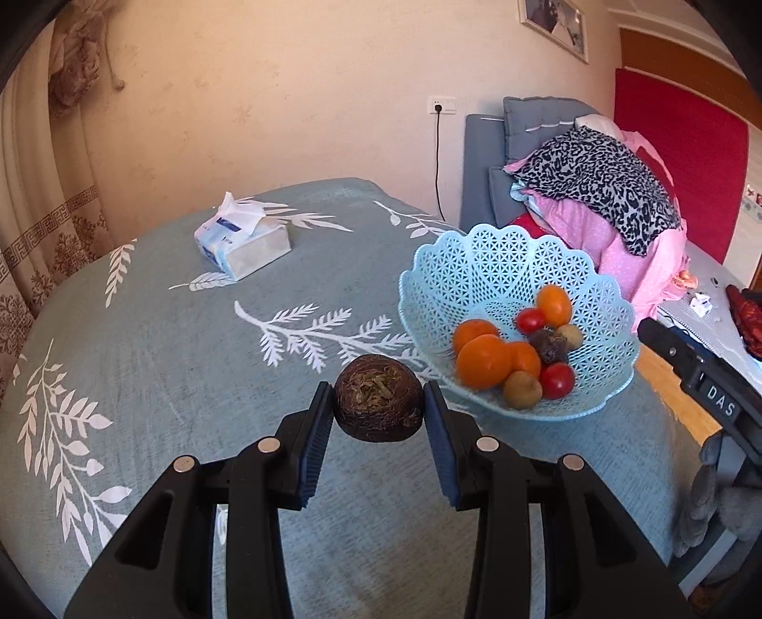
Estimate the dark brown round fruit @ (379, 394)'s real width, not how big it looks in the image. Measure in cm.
3.4 centimetres
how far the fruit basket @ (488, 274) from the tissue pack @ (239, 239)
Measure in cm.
Looks like 28.9 centimetres.
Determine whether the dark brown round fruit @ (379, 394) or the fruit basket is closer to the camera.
Looks like the dark brown round fruit.
